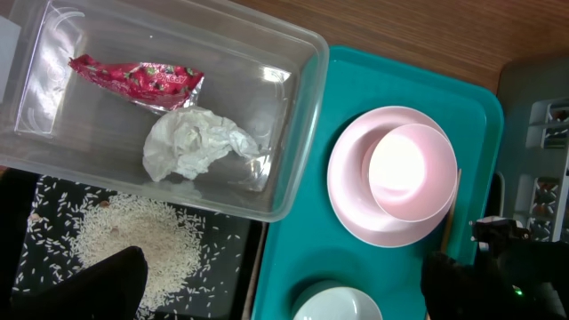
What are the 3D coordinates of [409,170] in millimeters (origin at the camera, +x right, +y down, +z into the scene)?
(172, 13, 401)

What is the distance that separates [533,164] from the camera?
0.368 meters

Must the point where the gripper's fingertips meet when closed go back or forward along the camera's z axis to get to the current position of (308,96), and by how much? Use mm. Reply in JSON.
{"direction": "forward", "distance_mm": 192}

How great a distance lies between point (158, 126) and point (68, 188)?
14.3 cm

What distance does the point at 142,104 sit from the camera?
1.048 feet

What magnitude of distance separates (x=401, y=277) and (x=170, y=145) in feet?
1.165

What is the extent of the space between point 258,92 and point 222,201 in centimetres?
14.5

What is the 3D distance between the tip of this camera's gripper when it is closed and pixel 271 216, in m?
0.178

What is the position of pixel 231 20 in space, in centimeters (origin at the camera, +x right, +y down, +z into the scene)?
(-5.3, -13.7, 28.0)

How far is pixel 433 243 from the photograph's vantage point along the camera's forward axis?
41.5 centimetres

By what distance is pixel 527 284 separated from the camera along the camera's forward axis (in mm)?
217

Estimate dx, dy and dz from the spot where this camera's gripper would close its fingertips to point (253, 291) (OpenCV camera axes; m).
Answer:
(-0.041, 0.134, 0.275)

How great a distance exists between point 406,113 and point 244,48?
229mm

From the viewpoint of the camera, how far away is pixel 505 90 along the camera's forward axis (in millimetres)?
427

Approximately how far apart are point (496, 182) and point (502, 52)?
19.8cm

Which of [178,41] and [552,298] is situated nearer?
[552,298]

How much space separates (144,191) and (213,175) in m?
0.106

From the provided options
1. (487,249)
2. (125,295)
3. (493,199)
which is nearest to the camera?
(125,295)

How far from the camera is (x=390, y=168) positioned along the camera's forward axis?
15.62 inches

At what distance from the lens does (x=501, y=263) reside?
0.237 m

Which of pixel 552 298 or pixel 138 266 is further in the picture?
pixel 552 298

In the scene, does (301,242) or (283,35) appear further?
(301,242)

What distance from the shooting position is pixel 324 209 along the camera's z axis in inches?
15.21

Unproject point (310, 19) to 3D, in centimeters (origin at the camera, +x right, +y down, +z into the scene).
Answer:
(3.2, -18.6, 37.8)

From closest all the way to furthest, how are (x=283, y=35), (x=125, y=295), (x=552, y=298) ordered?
(x=125, y=295) < (x=552, y=298) < (x=283, y=35)

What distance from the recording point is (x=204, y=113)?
31.6 centimetres

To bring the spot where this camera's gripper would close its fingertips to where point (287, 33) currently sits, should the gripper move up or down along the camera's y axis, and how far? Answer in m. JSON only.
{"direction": "up", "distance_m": 0.156}
